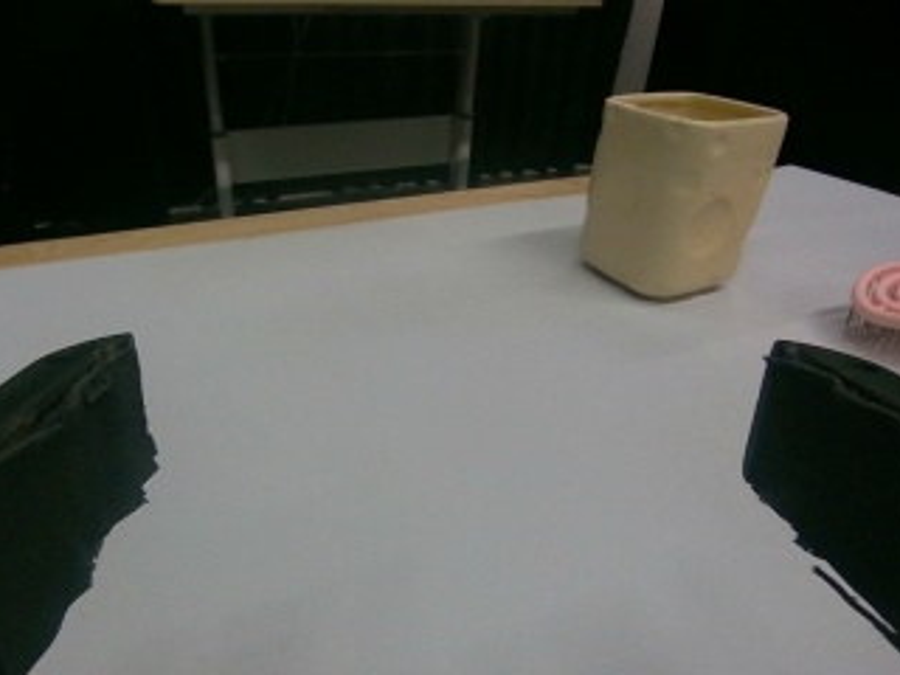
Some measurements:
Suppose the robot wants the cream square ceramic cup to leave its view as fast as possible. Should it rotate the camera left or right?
left

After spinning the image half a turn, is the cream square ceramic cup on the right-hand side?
no

